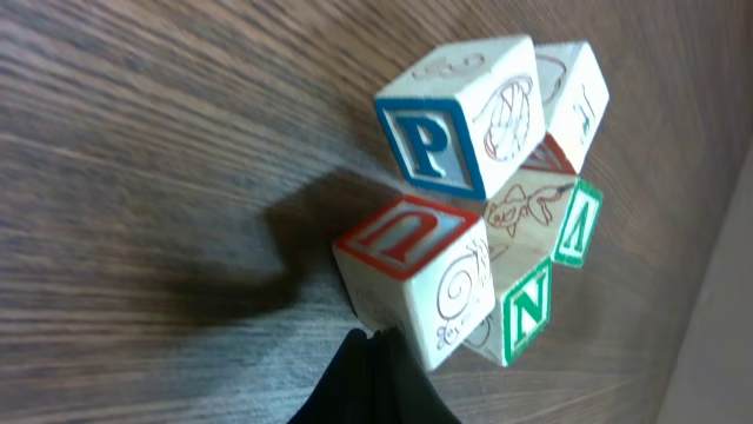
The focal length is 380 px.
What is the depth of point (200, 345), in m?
0.09
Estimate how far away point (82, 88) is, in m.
0.06
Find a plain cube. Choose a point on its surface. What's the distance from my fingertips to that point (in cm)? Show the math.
Where the fingertips would meet: at (373, 348), depth: about 9.5 cm
Plain cube: at (571, 80), depth: about 11.0 cm
Ahead = object depth - fingertip depth = 11.0 - 9.5 = 1.5 cm
Right of the fingertips: about 5.7 cm
Down from the fingertips: about -7.2 cm
Distance = sqrt(ahead^2 + right^2 + down^2) = sqrt(1.5^2 + 5.7^2 + (-7.2)^2) = 9.3 cm
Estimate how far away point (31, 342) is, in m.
0.07
